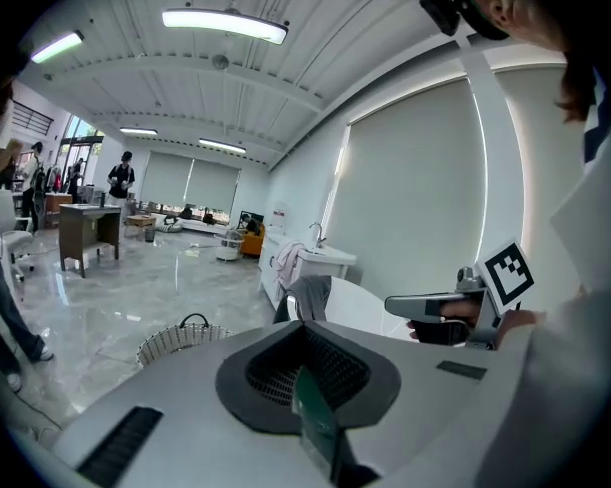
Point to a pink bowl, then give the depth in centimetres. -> This photo doesn't show any pink bowl.
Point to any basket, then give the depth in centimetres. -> (179, 338), 51 centimeters
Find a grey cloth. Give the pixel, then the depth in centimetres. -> (308, 296), 77 centimeters
